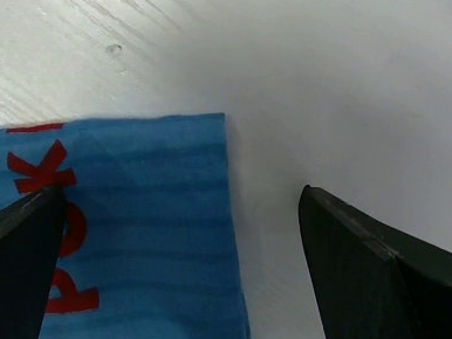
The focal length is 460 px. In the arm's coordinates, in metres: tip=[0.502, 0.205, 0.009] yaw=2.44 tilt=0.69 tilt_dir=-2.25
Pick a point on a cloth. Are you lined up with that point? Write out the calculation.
Cloth: pixel (144, 333)
Going straight down, the gripper lands at: (178, 194)
Offset right in the picture: about -0.011 m
Offset up in the picture: about -0.047 m
Picture right, in the arm's axes = (cos(yaw), sin(yaw)) = (cos(2.44), sin(2.44)) = (-0.764, 0.645)
Picture up, in the arm's axes = (-sin(yaw), cos(yaw)) = (-0.645, -0.764)
Move = offset right * picture right + offset up * picture up = -0.011 * (-0.764, 0.645) + (-0.047) * (-0.645, -0.764) = (0.039, 0.029) m
Goal = tip + move = (0.502, 0.205) + (0.039, 0.029) = (0.541, 0.234) m
Length of the move = sqrt(0.039^2 + 0.029^2) = 0.049 m
Lined up (within 0.02 m)? 0.049 >= 0.02, so no
